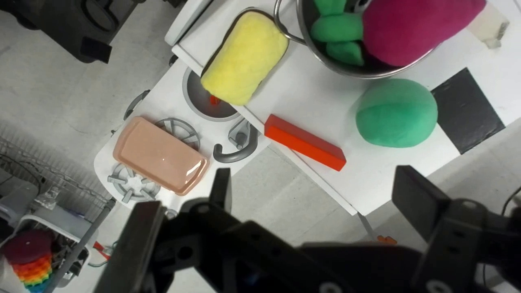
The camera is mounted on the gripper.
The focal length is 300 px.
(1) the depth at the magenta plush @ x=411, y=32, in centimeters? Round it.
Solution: 20 cm
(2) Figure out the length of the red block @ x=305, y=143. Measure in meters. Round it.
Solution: 0.09 m
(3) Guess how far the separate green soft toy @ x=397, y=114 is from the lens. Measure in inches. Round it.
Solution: 10 in
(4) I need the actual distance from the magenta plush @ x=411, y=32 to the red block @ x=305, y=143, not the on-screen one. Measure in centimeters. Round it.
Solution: 13 cm
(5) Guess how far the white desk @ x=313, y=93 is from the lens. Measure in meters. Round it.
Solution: 0.31 m
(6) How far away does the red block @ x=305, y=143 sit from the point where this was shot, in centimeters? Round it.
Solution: 30 cm
